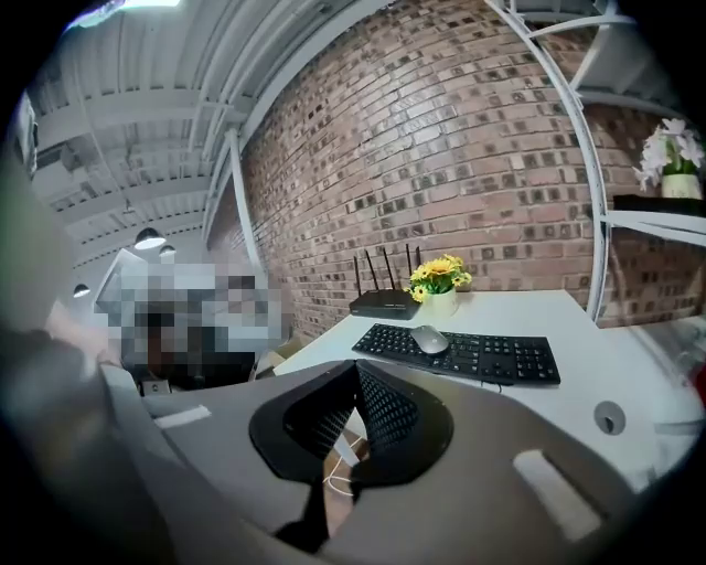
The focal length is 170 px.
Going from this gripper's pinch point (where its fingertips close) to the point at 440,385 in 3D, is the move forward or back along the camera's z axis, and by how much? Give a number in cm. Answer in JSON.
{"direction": "back", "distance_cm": 3.7}

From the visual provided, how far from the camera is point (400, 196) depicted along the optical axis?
2.108 ft

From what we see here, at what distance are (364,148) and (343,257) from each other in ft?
1.868

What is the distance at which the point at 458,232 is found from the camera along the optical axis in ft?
1.815

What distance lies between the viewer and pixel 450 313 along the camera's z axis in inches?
18.41

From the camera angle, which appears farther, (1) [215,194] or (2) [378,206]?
(1) [215,194]

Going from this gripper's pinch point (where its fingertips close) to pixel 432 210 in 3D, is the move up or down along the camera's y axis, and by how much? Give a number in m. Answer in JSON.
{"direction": "up", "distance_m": 0.316}

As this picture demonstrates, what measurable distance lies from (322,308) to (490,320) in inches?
41.36

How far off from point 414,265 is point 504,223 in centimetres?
38.7

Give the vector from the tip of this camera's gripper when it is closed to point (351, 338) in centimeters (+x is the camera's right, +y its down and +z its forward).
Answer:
(-0.8, 13.2, 39.0)

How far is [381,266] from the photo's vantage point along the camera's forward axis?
807 mm

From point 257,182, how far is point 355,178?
116.7cm

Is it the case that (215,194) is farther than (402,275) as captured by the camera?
Yes

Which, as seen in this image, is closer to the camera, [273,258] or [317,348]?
[317,348]

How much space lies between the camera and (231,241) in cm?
229.6

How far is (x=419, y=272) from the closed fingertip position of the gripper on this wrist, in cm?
42.7

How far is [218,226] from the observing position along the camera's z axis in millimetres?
2658

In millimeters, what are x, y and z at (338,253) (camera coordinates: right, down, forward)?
(-105, -145, 954)

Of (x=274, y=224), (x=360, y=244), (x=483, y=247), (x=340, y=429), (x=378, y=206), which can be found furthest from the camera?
(x=274, y=224)

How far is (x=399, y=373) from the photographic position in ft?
0.284

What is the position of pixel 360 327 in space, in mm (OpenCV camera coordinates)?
(13, 165, 549)

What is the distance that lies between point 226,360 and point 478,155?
0.789 metres

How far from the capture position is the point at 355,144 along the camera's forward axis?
671mm

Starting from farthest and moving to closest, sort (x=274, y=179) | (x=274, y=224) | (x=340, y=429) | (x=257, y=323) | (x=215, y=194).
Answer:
(x=215, y=194) → (x=274, y=224) → (x=274, y=179) → (x=257, y=323) → (x=340, y=429)

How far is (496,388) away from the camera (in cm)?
20.3

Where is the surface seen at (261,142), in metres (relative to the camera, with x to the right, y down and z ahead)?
(-0.829, -1.191, 1.110)

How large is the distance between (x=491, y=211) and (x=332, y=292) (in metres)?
0.946
